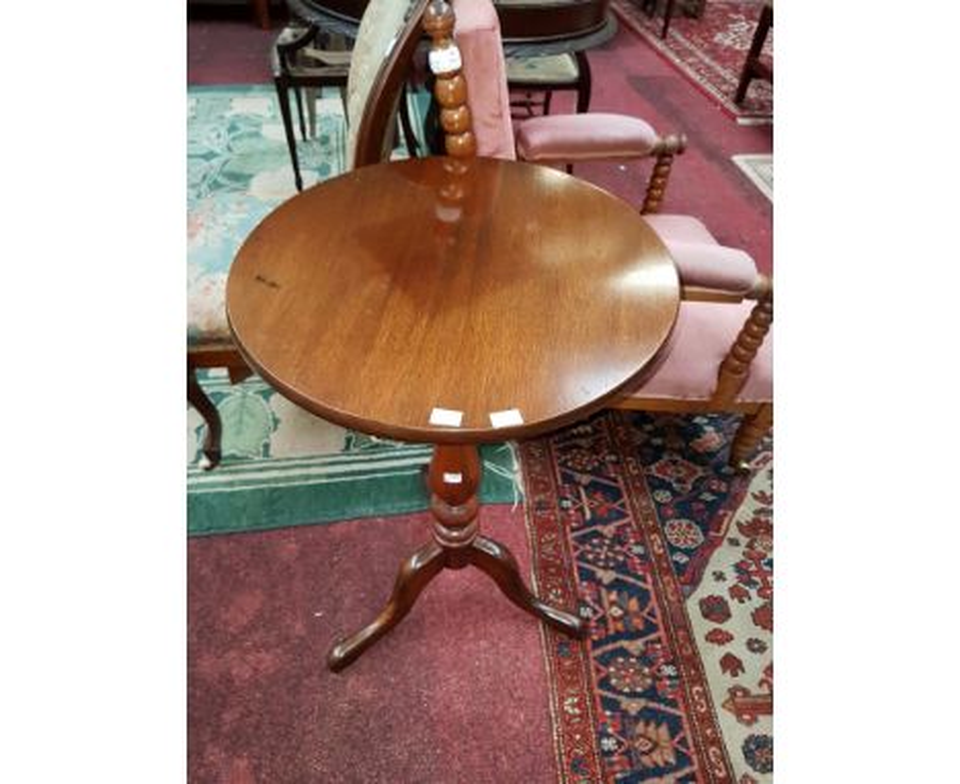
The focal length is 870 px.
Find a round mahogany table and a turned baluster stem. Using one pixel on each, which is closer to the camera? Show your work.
Round mahogany table: pixel (452, 327), depth ≈ 110.8 cm
Turned baluster stem: pixel (454, 499), depth ≈ 138.8 cm
Compare the depths: 110.8 < 138.8
Answer: round mahogany table
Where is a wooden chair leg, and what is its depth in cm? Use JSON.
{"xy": [288, 128], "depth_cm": 247.9}
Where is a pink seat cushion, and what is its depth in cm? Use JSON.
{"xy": [708, 356], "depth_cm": 160.2}
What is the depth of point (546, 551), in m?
1.699
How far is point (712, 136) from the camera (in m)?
3.166
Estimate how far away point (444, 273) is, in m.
1.183
